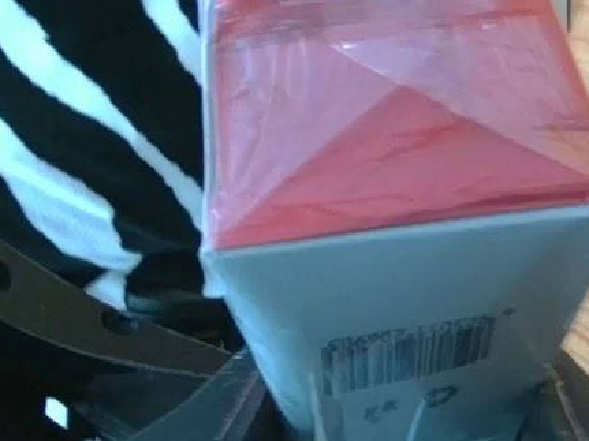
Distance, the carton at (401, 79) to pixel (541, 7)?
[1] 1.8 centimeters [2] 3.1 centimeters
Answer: [1]
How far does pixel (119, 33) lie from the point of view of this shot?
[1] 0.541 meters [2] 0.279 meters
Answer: [1]
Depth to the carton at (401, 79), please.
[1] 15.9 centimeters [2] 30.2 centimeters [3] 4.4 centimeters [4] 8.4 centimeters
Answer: [4]
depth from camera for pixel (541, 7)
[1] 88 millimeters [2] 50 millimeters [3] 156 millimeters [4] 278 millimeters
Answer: [1]
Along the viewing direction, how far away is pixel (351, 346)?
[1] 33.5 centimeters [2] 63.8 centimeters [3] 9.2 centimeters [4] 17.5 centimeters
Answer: [3]
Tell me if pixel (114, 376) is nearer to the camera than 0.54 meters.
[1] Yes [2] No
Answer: [1]
